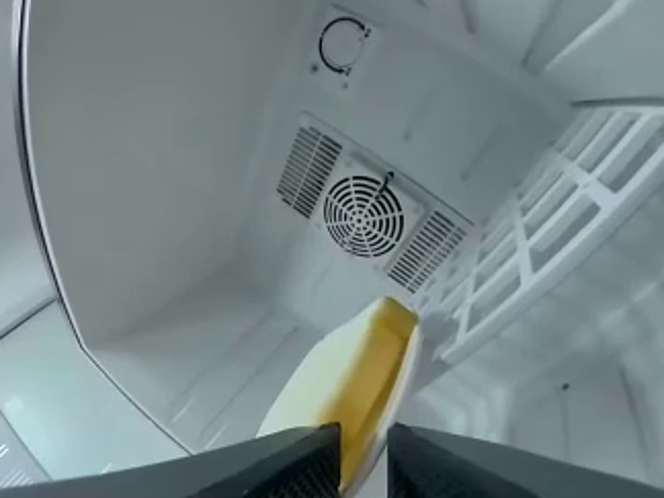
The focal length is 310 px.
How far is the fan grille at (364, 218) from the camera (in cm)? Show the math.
Real size ≈ 7.9 cm
Edges: (350, 177), (377, 257)
Size in the image = sqrt((377 - 350)^2 + (257 - 177)^2) = 84 px
Distance from the camera = focal length * real size / size in the image = 310 * 7.9 / 84 = 29.2 cm
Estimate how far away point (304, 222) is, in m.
0.323
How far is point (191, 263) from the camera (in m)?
0.318
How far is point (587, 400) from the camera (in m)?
0.221
